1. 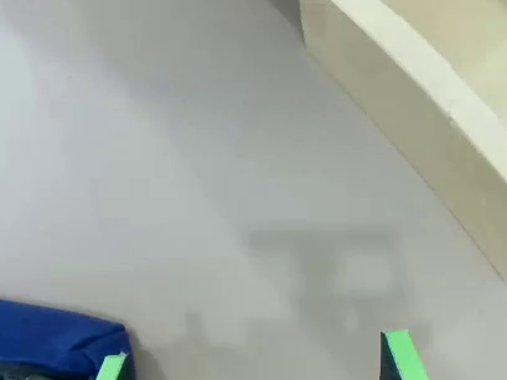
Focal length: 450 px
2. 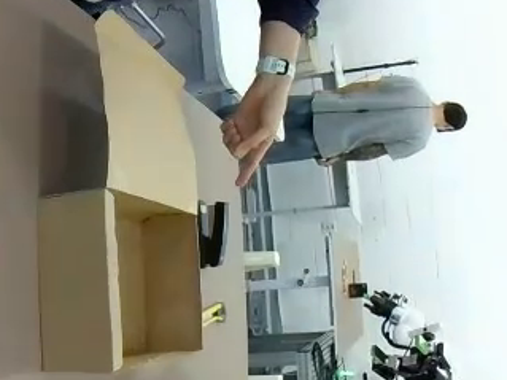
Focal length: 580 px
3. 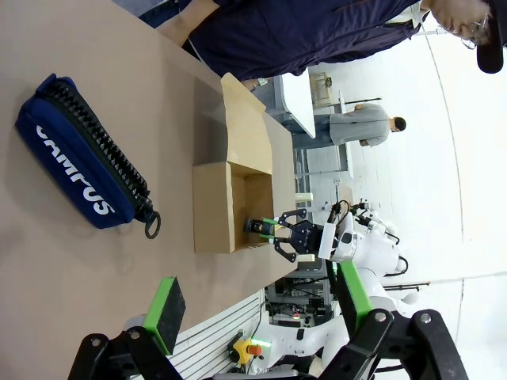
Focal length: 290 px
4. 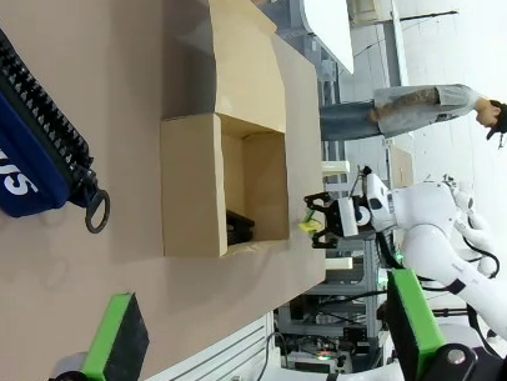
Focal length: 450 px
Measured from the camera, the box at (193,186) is 56.5 centimeters away.
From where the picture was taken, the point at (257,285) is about 83.2 centimeters away.
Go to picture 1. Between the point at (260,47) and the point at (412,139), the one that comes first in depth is the point at (412,139).
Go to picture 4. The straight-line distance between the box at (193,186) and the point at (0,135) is 28.9 centimeters.
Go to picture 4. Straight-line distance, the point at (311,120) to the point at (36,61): 84.2 centimeters.
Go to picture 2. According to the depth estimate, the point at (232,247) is 116.0 centimeters from the camera.
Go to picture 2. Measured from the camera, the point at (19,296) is 51.7 centimeters away.
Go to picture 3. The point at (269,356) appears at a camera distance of 98.6 centimeters.
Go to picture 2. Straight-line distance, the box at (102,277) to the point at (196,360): 43.9 centimeters.
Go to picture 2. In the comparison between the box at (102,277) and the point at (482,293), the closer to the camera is the box at (102,277).
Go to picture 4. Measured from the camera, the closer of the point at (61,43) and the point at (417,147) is the point at (61,43).
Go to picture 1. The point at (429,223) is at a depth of 23.9 centimeters.
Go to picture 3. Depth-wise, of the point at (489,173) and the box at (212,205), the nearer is the box at (212,205).
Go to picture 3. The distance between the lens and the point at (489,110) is 310.5 centimeters.
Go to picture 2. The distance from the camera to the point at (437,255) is 410.3 centimeters.
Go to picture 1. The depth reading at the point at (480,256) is 23.1 centimeters.
